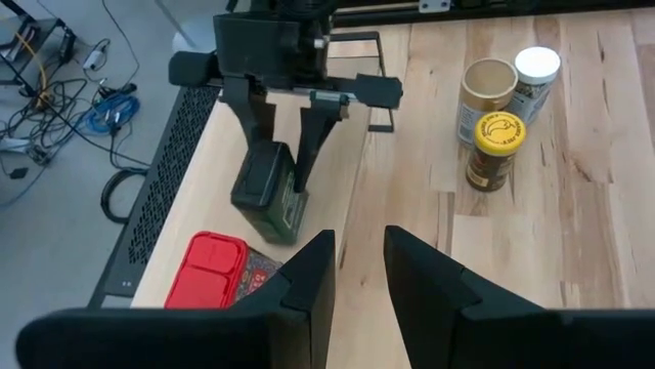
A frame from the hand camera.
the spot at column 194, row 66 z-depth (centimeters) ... 25.5
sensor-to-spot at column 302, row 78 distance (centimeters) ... 25.1
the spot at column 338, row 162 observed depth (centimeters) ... 33.1
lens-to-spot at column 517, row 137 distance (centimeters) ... 33.6
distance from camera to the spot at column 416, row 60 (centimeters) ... 54.9
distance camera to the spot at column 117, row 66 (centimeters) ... 200.6
